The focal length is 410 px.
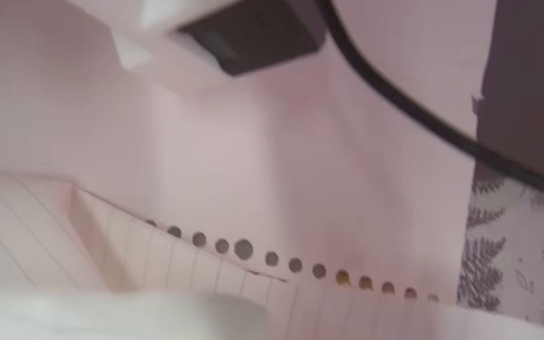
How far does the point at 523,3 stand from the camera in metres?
0.243

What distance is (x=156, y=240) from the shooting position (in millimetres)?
141

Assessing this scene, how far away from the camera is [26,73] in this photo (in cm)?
12.9

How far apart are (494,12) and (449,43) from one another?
0.031 meters

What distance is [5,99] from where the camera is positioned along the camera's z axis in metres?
0.124

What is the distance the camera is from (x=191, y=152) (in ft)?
0.500

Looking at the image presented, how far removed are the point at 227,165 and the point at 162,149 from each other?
0.026m

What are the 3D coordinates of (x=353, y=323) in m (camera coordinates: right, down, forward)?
(0.032, 0.059, 0.176)

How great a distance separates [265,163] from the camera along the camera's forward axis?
0.545ft

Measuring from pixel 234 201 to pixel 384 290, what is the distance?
77 millimetres

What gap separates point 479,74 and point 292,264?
0.123 metres

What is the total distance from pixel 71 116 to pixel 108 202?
1.22 inches

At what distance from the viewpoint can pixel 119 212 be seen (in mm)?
137

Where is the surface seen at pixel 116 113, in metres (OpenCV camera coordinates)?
(-0.055, -0.019, 0.141)

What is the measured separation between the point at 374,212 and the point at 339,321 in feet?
0.146

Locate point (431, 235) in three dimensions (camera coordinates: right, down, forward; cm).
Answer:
(6.5, 2.8, 20.0)

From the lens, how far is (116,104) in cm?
14.2

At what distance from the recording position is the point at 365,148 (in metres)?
0.189
